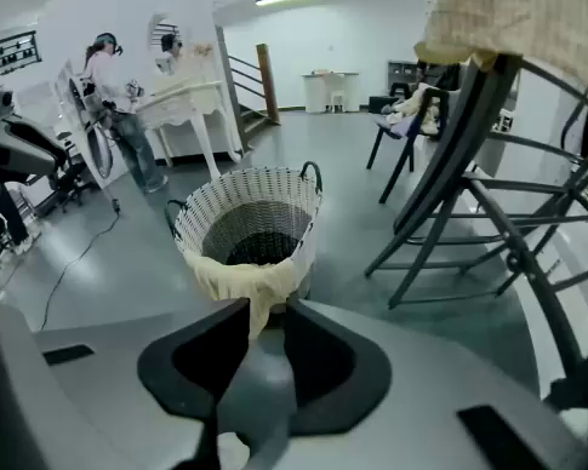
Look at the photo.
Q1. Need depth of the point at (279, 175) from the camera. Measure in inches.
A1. Looks like 23.1 inches.

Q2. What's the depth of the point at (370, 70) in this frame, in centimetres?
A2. 262.6 centimetres, roughly.

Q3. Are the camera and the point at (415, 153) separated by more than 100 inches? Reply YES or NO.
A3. NO

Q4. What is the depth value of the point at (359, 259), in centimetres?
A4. About 79.6 centimetres.

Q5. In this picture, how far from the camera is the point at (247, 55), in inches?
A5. Estimated at 105.5 inches.

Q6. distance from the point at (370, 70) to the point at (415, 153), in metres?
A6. About 2.587 metres apart.

